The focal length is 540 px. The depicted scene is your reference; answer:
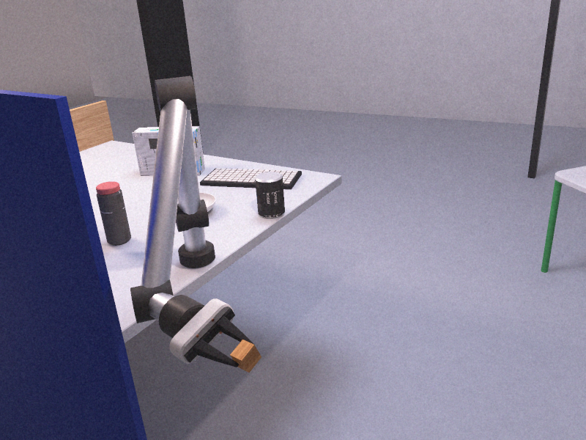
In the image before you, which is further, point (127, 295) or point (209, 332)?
point (127, 295)

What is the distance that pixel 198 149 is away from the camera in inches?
69.89

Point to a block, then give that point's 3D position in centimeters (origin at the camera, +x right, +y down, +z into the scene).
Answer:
(246, 356), at (-6.6, 19.3, 76.3)

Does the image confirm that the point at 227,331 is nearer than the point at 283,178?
Yes

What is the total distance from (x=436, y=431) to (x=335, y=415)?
30.5cm

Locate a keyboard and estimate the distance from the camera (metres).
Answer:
(245, 177), 1.705 metres

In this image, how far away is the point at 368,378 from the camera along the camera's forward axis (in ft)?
6.026

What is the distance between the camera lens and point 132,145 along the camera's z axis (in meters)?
2.168

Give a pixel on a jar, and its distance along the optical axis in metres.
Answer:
(113,213), 1.317 metres

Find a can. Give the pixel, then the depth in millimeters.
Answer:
[269, 194], 1419 millimeters

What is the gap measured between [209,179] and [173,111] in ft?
2.315

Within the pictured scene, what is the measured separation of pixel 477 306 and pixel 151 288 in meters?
1.610

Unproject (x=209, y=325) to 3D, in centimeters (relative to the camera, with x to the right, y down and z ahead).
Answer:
(-12.9, 16.3, 83.7)

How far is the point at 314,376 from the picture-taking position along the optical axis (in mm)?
1859

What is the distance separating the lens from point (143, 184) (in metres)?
1.752

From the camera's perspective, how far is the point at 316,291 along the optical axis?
2.346 m

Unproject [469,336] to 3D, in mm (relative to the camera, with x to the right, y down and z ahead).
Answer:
(658, 435, 2003)

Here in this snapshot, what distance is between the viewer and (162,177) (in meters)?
0.978

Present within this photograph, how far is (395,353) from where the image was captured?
1945mm

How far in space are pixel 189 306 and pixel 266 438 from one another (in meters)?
0.934

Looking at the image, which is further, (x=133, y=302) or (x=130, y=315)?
(x=130, y=315)
